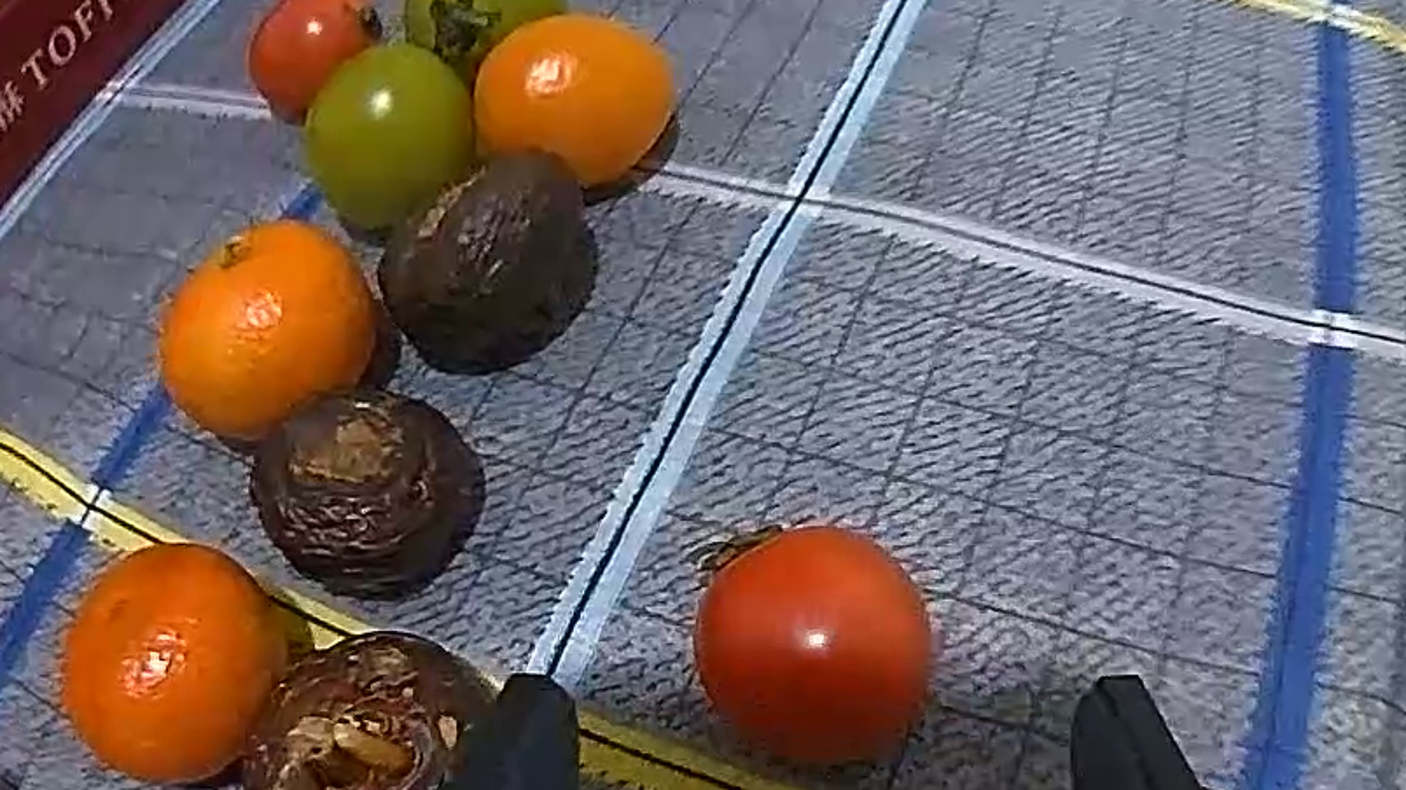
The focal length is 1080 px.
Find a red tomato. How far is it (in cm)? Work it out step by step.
Position in the image: (807, 626)
Opposite edges: (695, 644), (931, 644)
Span in the image = 931 − 695 = 236 px
True span ≈ 3.0 cm
Distance from the camera = focal length × true span / span in the image = 1080 × 3.0 / 236 = 13.7 cm
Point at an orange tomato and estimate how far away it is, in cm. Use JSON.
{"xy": [583, 90], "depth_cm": 18.8}
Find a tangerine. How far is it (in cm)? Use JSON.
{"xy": [271, 318], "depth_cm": 15.7}
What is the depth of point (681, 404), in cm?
18.0
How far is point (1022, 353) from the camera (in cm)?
18.2
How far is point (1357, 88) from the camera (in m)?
0.223
